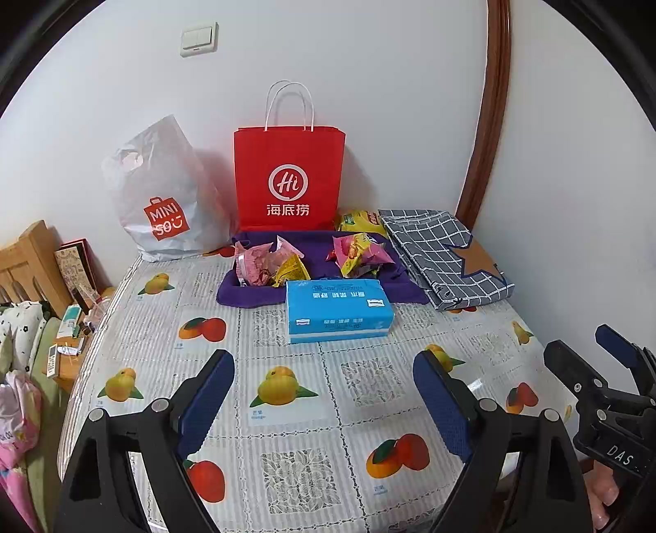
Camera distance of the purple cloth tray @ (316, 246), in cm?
It's roughly 58.3 cm from the lens.
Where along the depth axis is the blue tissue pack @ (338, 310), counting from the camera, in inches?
The blue tissue pack @ (338, 310) sits about 13.9 in away.
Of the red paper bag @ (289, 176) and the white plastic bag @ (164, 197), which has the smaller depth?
The white plastic bag is closer to the camera.
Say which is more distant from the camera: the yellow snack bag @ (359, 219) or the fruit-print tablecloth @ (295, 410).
That's the yellow snack bag.
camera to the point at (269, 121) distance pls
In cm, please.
Estimated at 49.5 cm.
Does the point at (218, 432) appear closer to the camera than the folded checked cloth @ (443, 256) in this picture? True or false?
true
